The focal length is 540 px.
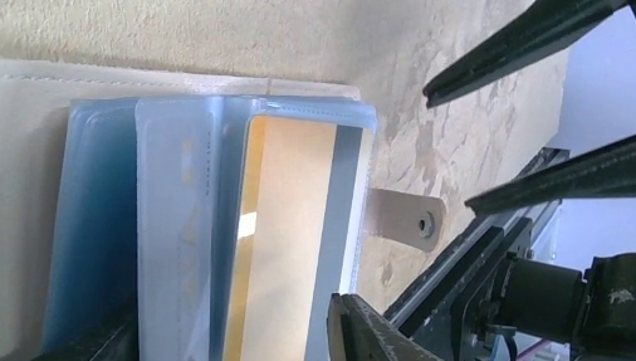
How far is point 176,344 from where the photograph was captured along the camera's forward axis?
5.16 inches

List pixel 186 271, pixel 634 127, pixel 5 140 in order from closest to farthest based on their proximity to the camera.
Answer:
pixel 5 140
pixel 186 271
pixel 634 127

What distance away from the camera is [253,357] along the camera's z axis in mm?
171

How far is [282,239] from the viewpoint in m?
0.170

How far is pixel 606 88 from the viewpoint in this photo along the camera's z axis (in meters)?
0.662

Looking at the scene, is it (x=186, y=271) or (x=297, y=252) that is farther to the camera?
(x=297, y=252)

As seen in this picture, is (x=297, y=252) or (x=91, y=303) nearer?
(x=91, y=303)

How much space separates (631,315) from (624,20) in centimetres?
37.5

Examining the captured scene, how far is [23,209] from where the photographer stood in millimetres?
115

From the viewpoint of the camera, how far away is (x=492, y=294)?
0.454m

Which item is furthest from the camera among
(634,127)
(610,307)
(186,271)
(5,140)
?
(634,127)

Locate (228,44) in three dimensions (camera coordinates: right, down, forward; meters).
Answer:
(-0.027, -0.040, 0.163)

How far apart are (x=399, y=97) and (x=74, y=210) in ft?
0.623

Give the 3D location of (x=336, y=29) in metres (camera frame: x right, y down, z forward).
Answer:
(0.007, -0.058, 0.213)

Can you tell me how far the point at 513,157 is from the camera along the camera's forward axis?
0.492 metres

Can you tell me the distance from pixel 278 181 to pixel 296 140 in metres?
0.014

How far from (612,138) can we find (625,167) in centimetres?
59.4

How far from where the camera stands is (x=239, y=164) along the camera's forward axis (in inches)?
6.06

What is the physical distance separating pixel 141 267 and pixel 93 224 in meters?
0.016

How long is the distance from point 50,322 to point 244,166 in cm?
6.6

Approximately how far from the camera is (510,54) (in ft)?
0.526

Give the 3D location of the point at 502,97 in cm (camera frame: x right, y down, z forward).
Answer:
(13.9, -6.2, 42.7)

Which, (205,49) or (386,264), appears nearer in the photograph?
(205,49)
